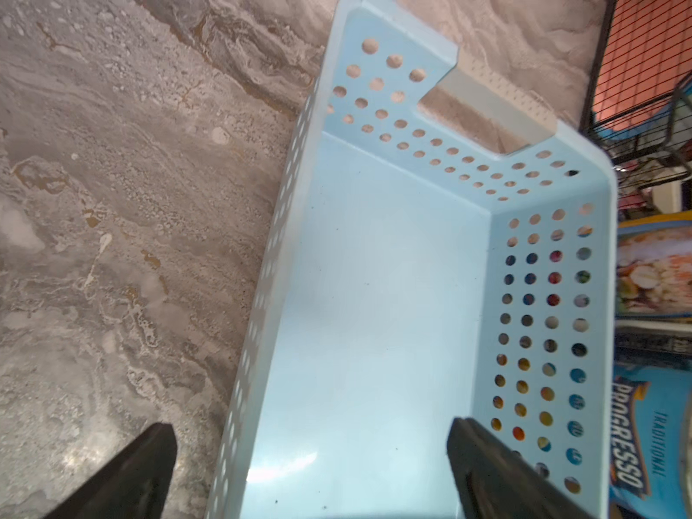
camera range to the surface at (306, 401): 0.178 m
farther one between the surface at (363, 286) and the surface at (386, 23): The surface at (363, 286)
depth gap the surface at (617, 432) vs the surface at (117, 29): 0.032 m
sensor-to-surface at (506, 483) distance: 0.073 m
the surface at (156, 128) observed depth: 0.155 m
